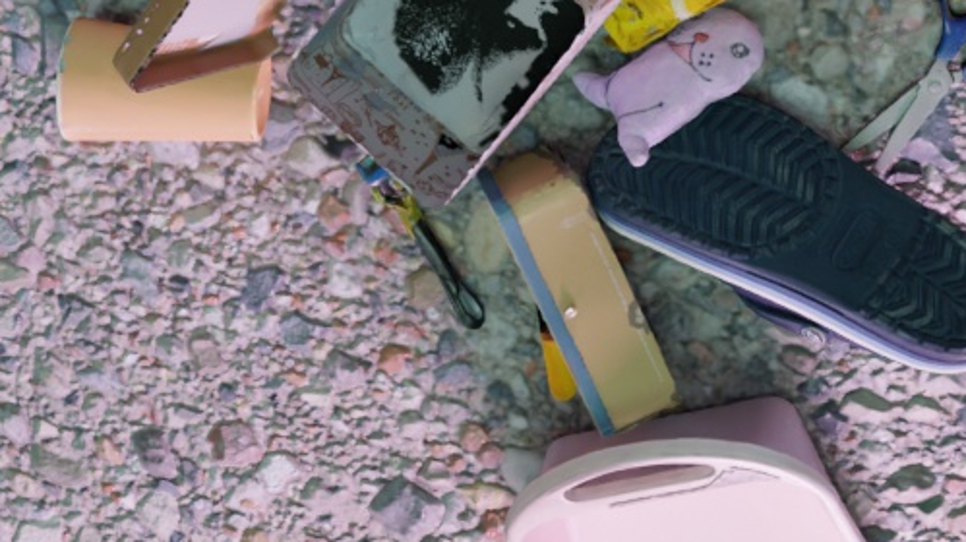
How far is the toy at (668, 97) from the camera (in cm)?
103.5
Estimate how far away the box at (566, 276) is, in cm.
107.8
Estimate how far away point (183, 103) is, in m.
1.07
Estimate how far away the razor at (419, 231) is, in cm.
113.3
